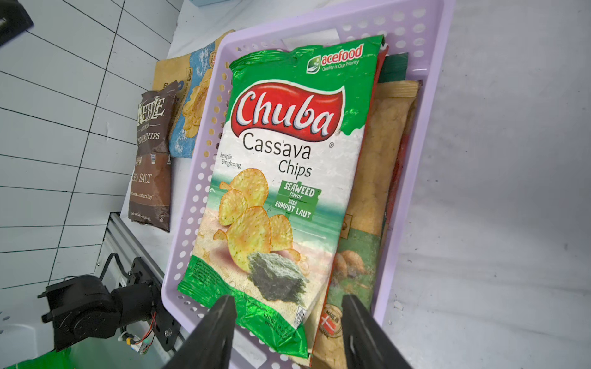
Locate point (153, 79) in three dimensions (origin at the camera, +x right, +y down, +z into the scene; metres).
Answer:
(-0.352, -0.242, 0.512)

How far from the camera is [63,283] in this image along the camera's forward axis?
314mm

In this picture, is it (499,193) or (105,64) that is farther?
(105,64)

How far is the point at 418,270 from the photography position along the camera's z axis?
0.208 metres

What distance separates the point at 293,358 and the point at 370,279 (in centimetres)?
10.1

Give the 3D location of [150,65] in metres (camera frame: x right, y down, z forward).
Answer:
(-0.380, -0.291, 0.543)

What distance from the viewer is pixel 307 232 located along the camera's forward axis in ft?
0.649

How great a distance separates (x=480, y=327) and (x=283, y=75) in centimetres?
28.2

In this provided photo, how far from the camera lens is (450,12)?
157 millimetres

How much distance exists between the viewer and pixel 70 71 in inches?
17.04

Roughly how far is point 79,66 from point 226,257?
54.1cm

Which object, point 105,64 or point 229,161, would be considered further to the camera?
point 105,64

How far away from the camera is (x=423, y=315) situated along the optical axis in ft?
0.658

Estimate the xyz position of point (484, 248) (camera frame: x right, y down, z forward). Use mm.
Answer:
(162, 52, 187)

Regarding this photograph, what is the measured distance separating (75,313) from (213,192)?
10.39 inches

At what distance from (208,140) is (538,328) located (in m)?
0.369

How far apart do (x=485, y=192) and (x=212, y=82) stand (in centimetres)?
32.6

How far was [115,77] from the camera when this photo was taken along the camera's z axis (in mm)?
497

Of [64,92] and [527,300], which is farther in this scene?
[64,92]

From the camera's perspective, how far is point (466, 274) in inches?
7.50

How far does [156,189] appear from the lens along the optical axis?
418 mm

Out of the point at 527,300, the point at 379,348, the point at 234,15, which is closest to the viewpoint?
the point at 379,348

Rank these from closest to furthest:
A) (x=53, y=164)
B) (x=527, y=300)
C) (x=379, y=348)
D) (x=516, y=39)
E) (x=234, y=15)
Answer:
(x=379, y=348)
(x=527, y=300)
(x=516, y=39)
(x=234, y=15)
(x=53, y=164)
